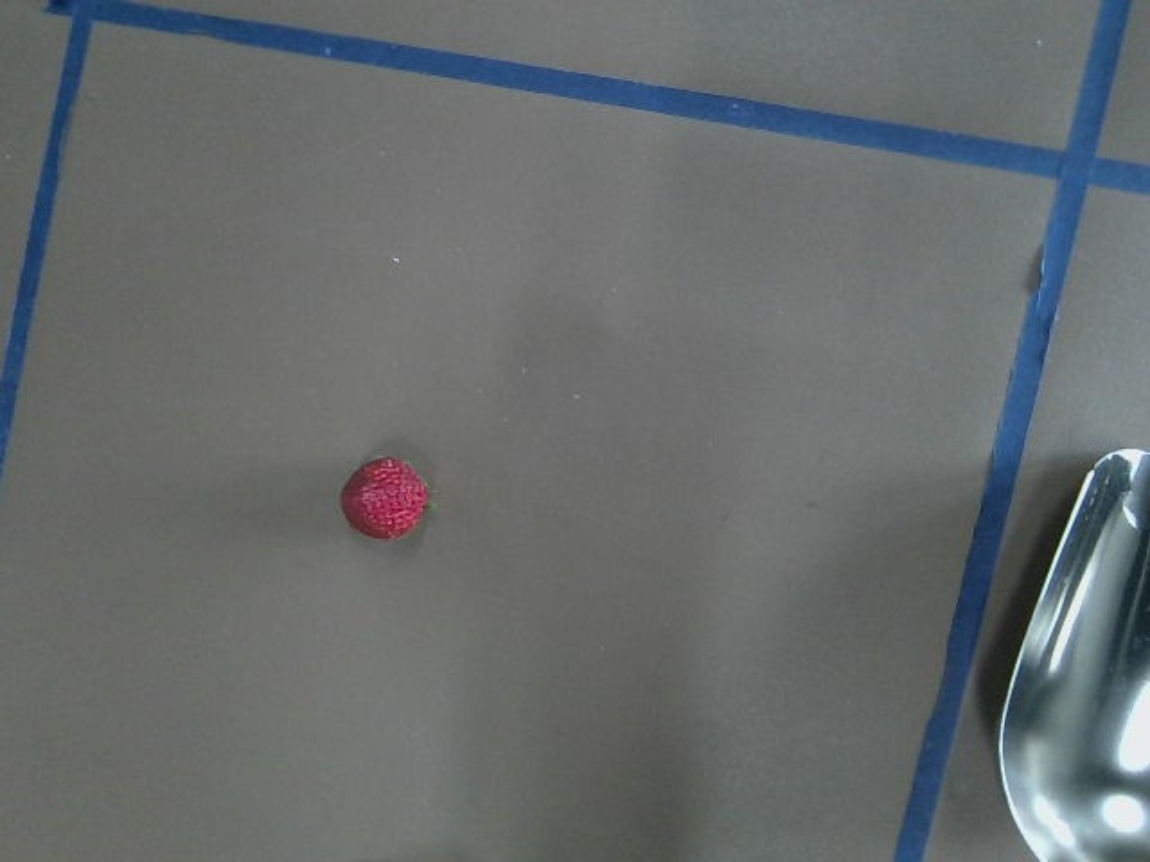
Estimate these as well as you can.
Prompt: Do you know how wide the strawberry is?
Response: 3.0 cm

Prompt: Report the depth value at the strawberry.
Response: 30.8 cm

